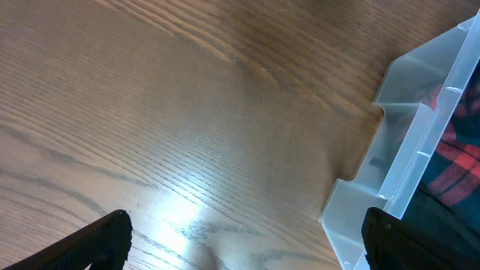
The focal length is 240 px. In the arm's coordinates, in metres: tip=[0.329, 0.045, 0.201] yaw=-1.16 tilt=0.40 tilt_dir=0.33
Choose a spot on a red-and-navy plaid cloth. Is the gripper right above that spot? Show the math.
Red-and-navy plaid cloth: pixel (451, 178)
Where the gripper would land: (235, 152)
Gap right in the image ≈ 0.213 m
Gap up in the image ≈ -0.016 m
Image right, in the arm's axes = (cos(yaw), sin(yaw)) = (cos(-1.16), sin(-1.16)) = (0.399, -0.917)
Image up, in the arm's axes = (-sin(yaw), cos(yaw)) = (0.917, 0.399)
Move = gap right × image right + gap up × image up = 0.213 × (0.399, -0.917) + (-0.016) × (0.917, 0.399) = (0.070, -0.202) m
Target = tip + move = (0.329, 0.045) + (0.070, -0.202) = (0.399, -0.157) m
Length of the move = √(0.070² + (-0.202)²) = 0.214 m
Lined up (within 0.02 m)? 0.214 ≥ 0.02, so no
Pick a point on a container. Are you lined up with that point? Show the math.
Container: pixel (417, 103)
Where the gripper would land: (235, 152)
Gap right in the image ≈ 0.159 m
Gap up in the image ≈ 0.055 m
Image right, in the arm's axes = (cos(yaw), sin(yaw)) = (cos(-1.16), sin(-1.16)) = (0.399, -0.917)
Image up, in the arm's axes = (-sin(yaw), cos(yaw)) = (0.917, 0.399)
Move = gap right × image right + gap up × image up = 0.159 × (0.399, -0.917) + 0.055 × (0.917, 0.399) = (0.114, -0.124) m
Target = tip + move = (0.329, 0.045) + (0.114, -0.124) = (0.443, -0.079) m
Length of the move = √(0.114² + (-0.124)²) = 0.168 m
Lined up (within 0.02 m)? 0.168 ≥ 0.02, so no
